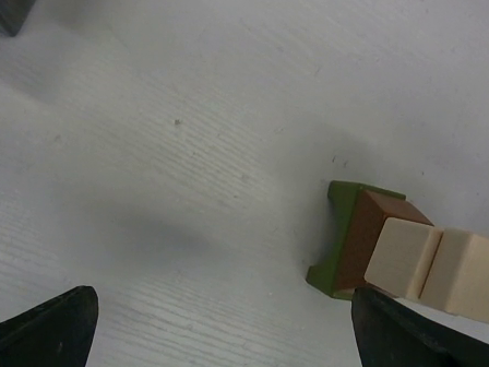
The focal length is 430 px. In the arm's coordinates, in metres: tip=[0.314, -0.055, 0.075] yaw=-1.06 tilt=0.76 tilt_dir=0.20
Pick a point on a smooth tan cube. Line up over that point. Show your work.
Smooth tan cube: pixel (475, 272)
Spot straight below the gripper: (185, 275)
Gap right in the picture ≈ 0.090 m
Gap up in the picture ≈ 0.015 m
Picture right, in the arm's axes = (cos(yaw), sin(yaw)) = (cos(-1.06), sin(-1.06)) = (0.489, -0.872)
Picture up, in the arm's axes = (-sin(yaw), cos(yaw)) = (0.872, 0.489)
Move = gap right · picture right + gap up · picture up = 0.090 · (0.489, -0.872) + 0.015 · (0.872, 0.489) = (0.057, -0.071) m
Goal = tip + move = (0.314, -0.055) + (0.057, -0.071) = (0.371, -0.126) m
Length of the move = √(0.057² + (-0.071)²) = 0.091 m
Lined up to begin with (within 0.02 m)? 0.091 ≥ 0.02, so no
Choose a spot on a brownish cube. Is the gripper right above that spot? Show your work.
Brownish cube: pixel (376, 209)
Spot straight below the gripper: (185, 275)
Gap right in the picture ≈ 0.081 m
Gap up in the picture ≈ 0.036 m
Picture right, in the arm's axes = (cos(yaw), sin(yaw)) = (cos(-1.06), sin(-1.06)) = (0.489, -0.872)
Picture up, in the arm's axes = (-sin(yaw), cos(yaw)) = (0.872, 0.489)
Move = gap right · picture right + gap up · picture up = 0.081 · (0.489, -0.872) + 0.036 · (0.872, 0.489) = (0.071, -0.053) m
Goal = tip + move = (0.314, -0.055) + (0.071, -0.053) = (0.385, -0.108) m
Length of the move = √(0.071² + (-0.053)²) = 0.089 m
Lined up (within 0.02 m)? 0.089 ≥ 0.02, so no
